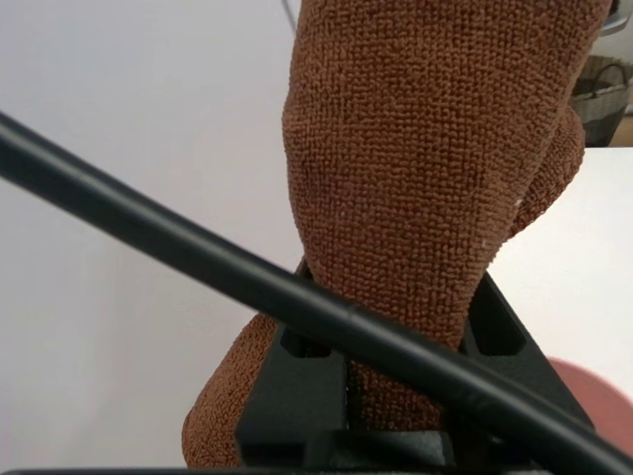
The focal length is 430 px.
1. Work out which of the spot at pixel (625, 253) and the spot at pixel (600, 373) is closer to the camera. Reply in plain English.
Pretty sure it's the spot at pixel (600, 373).
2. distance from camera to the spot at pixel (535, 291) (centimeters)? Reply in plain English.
About 41.4 centimeters.
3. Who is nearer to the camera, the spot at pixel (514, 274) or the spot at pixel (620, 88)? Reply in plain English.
The spot at pixel (514, 274), by the look of it.
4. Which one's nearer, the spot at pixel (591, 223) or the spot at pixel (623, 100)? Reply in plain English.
That would be the spot at pixel (591, 223).
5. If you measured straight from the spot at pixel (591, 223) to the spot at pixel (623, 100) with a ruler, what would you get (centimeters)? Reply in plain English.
Roughly 134.2 centimeters.
